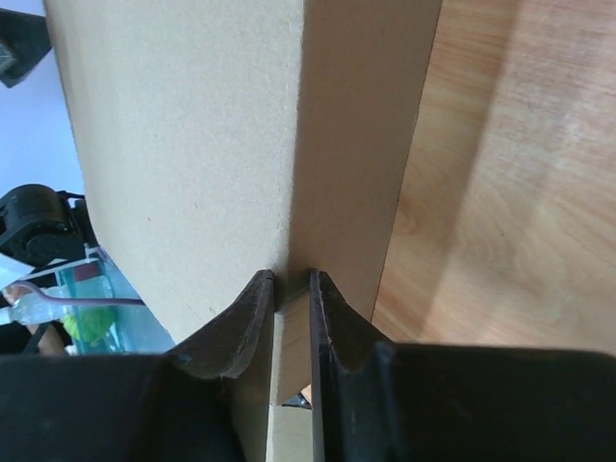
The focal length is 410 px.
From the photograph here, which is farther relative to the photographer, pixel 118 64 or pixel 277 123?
pixel 118 64

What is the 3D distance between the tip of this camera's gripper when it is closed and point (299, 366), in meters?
0.04

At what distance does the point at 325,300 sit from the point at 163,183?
12.1cm

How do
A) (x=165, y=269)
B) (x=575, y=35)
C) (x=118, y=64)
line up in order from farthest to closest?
(x=165, y=269), (x=118, y=64), (x=575, y=35)

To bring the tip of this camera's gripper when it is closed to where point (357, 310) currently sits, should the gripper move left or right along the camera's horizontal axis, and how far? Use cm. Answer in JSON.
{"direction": "right", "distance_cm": 3.4}

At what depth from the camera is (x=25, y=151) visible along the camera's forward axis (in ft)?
2.26

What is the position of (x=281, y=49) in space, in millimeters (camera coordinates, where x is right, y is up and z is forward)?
(-7, 47, 106)

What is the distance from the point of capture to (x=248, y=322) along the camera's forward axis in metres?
0.09

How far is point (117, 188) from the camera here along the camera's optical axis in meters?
0.26

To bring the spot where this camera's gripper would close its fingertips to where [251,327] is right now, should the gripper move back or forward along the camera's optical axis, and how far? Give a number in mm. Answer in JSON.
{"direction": "back", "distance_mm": 59}

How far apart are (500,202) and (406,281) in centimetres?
5.6

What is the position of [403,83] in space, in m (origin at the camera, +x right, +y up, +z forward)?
(0.031, 0.048, 0.135)

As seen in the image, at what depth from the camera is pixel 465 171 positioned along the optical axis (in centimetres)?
14.1

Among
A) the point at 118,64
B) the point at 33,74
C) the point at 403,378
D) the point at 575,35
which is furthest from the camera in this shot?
the point at 33,74

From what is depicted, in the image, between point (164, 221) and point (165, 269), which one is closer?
point (164, 221)

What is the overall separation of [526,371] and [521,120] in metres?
0.11

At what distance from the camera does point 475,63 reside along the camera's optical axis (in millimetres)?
128

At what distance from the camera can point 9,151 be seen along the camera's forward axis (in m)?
0.68

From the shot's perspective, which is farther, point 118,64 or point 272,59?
point 118,64

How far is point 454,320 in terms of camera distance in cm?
16.1

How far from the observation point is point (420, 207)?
16.1 centimetres

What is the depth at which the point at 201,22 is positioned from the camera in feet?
0.43

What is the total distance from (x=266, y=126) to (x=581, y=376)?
0.10 m

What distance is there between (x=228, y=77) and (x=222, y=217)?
0.170 feet

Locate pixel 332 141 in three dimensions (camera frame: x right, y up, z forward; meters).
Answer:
(0.007, 0.026, 0.123)

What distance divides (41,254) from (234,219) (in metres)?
0.40

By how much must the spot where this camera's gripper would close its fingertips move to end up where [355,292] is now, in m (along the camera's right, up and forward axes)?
(0.032, -0.009, 0.026)
